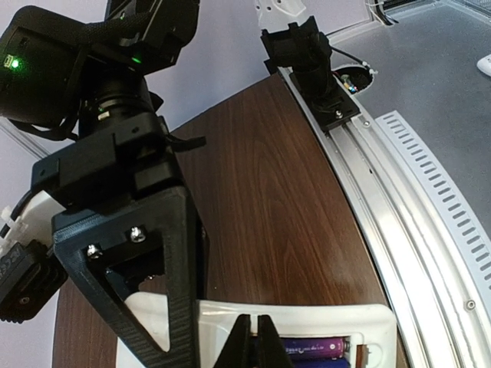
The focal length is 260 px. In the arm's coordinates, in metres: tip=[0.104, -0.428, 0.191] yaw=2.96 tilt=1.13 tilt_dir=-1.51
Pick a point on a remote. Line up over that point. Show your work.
Remote: at (307, 318)
Going straight down, the gripper lands at: (257, 325)
Offset right in the picture ≈ 0.018 m
Offset up in the picture ≈ 0.003 m
Picture right, in the arm's axes = (cos(yaw), sin(yaw)) = (cos(2.96), sin(2.96)) = (-0.984, 0.181)
Picture up, in the arm's axes = (-sin(yaw), cos(yaw)) = (-0.181, -0.984)
Move = offset right * picture right + offset up * picture up = 0.018 * (-0.984, 0.181) + 0.003 * (-0.181, -0.984) = (-0.018, 0.000) m
Goal = tip + move = (0.104, -0.428) + (-0.018, 0.000) = (0.086, -0.428) m
Distance to move = sqrt((-0.018)^2 + 0.000^2) = 0.018 m
Lined up before the move (within 0.02 m)? 0.018 < 0.02, so yes
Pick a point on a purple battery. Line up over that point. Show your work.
Purple battery: at (316, 349)
Going straight down, the gripper lands at: (257, 325)
Offset right in the picture ≈ 0.019 m
Offset up in the picture ≈ -0.011 m
Picture right, in the arm's axes = (cos(yaw), sin(yaw)) = (cos(2.96), sin(2.96)) = (-0.984, 0.181)
Picture up, in the arm's axes = (-sin(yaw), cos(yaw)) = (-0.181, -0.984)
Move = offset right * picture right + offset up * picture up = 0.019 * (-0.984, 0.181) + (-0.011) * (-0.181, -0.984) = (-0.017, 0.014) m
Goal = tip + move = (0.104, -0.428) + (-0.017, 0.014) = (0.087, -0.414) m
Distance to move = sqrt((-0.017)^2 + 0.014^2) = 0.022 m
Lined up before the move (within 0.02 m)? 0.022 >= 0.02, so no
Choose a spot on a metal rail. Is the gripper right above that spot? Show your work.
Metal rail: at (399, 192)
Going straight down, the gripper lands at: (257, 325)
Offset right in the picture ≈ 0.102 m
Offset up in the picture ≈ 0.152 m
Picture right, in the arm's axes = (cos(yaw), sin(yaw)) = (cos(2.96), sin(2.96)) = (-0.984, 0.181)
Picture up, in the arm's axes = (-sin(yaw), cos(yaw)) = (-0.181, -0.984)
Move = offset right * picture right + offset up * picture up = 0.102 * (-0.984, 0.181) + 0.152 * (-0.181, -0.984) = (-0.128, -0.131) m
Goal = tip + move = (0.104, -0.428) + (-0.128, -0.131) = (-0.024, -0.559) m
Distance to move = sqrt((-0.128)^2 + (-0.131)^2) = 0.183 m
Lined up (within 0.02 m)? 0.183 >= 0.02, so no
